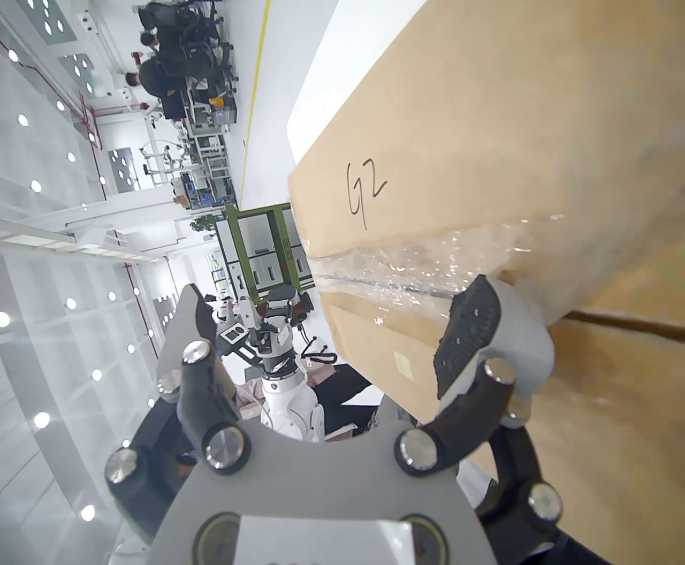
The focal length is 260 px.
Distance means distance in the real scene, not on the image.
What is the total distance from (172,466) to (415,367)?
0.505 ft

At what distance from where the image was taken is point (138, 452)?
0.06m

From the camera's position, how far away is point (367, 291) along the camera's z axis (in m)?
0.21

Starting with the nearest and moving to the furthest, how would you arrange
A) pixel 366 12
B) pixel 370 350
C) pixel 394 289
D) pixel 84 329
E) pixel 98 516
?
pixel 394 289 → pixel 370 350 → pixel 366 12 → pixel 98 516 → pixel 84 329

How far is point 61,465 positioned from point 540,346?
5.49m

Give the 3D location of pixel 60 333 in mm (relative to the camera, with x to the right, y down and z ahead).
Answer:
(-4475, 997, 3987)

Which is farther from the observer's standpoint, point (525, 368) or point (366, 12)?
point (366, 12)

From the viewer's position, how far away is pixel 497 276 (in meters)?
0.10

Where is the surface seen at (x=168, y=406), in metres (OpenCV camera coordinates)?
(-0.050, 0.041, 0.077)

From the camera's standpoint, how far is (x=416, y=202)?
12.8 centimetres

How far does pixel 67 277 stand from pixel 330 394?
5.89 metres

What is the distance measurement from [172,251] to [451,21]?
739.4 centimetres

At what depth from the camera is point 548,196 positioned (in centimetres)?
7.2

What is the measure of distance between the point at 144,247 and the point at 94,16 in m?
4.46

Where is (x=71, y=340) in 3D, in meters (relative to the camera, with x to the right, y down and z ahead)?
(-4.406, 1.142, 4.123)

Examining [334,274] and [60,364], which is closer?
[334,274]

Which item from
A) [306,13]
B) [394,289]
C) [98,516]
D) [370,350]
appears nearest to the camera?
[394,289]

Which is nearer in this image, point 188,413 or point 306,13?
point 188,413

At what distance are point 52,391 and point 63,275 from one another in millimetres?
2113

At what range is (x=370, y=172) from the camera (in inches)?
6.10

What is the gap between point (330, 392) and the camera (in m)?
1.27

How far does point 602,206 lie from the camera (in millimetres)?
61

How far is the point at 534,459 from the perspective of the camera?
2.52 inches
